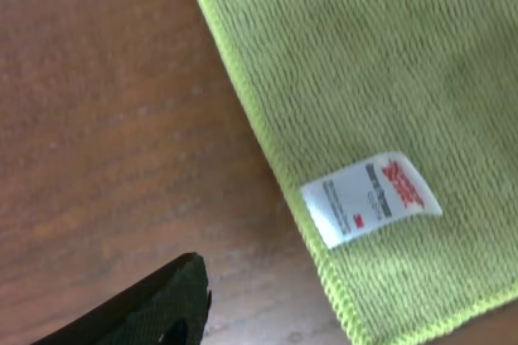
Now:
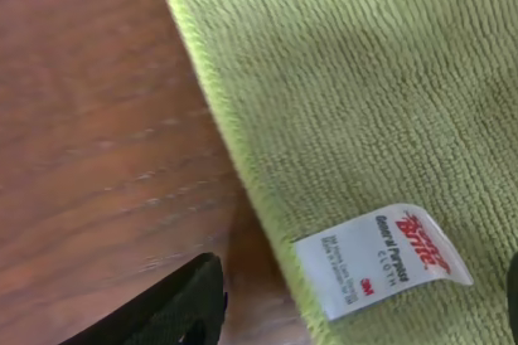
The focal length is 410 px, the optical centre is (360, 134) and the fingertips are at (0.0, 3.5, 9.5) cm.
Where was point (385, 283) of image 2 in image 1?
[373, 217]
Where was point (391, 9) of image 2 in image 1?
out of view
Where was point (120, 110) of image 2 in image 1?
[154, 81]
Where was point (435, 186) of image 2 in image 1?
[412, 140]
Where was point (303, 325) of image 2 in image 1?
[307, 252]
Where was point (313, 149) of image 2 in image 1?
[314, 111]
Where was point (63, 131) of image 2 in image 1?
[108, 99]
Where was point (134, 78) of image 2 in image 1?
[166, 55]
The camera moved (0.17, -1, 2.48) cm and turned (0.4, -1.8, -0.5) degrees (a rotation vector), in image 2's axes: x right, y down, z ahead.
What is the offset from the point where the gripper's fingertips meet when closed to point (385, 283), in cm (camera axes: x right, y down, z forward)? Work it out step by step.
Same point in image 1: (373, 217)
Lens distortion: small
Corrected for the turn = (373, 217) rotated by (-0.4, 1.8, 0.5) degrees = (385, 220)
Shift in y = 220 - 283 = -63 px
Pixels from centre = 220 - 134 = 86 px
Depth = (focal length · move down - pixels from centre · move ahead) / shift = (410 · (-1) - 86 · 2.48) / (-63) = (-410 - 213.28) / (-63) = -623.28 / (-63) = 9.9 cm
Right of the camera = (x - centre x) · depth / focal length = (385 - 360) · 9.9 / 410 = 0.6 cm
Down from the camera = (y - centre y) · depth / focal length = (283 - 134) · 9.9 / 410 = 3.6 cm
Offset = (right, down, depth) - fingertips = (0.6, 3.6, 9.9) - (0.0, 3.5, 9.5) = (0.6, 0.1, 0.4) cm
If I closed now, would that point be between the fingertips? yes
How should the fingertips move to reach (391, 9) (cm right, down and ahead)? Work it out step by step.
Same point in image 1: out of view, so can't triangulate
Depth ≈ 10.3 cm
Right of the camera = (x - centre x) · depth / focal length = (391 - 360) · 10.3 / 410 = 0.8 cm
Down from the camera = (y - centre y) · depth / focal length = (9 - 134) · 10.3 / 410 = -3.1 cm
Offset = (right, down, depth) - fingertips = (0.8, -3.1, 10.3) - (0.0, 3.5, 9.5) = (0.8, -6.6, 0.8) cm
If I closed now, would that point be between the fingertips? no
